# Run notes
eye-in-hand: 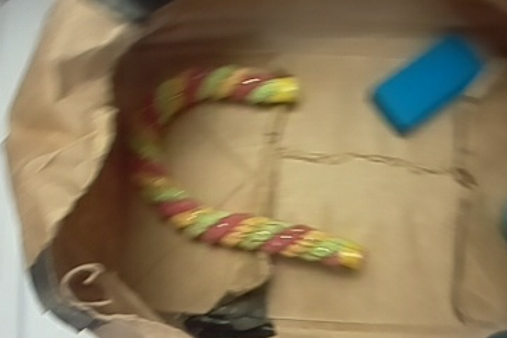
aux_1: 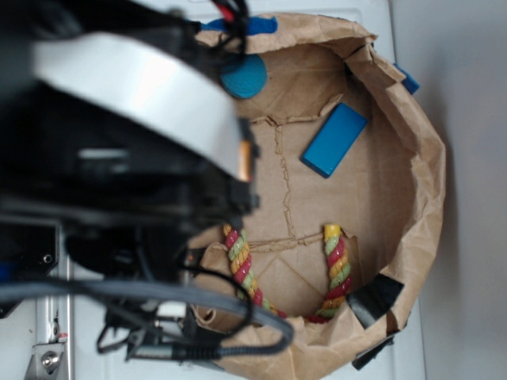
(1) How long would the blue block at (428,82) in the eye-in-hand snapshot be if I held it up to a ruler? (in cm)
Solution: 6.5 cm
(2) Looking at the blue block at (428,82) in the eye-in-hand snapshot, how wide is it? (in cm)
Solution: 3.2 cm
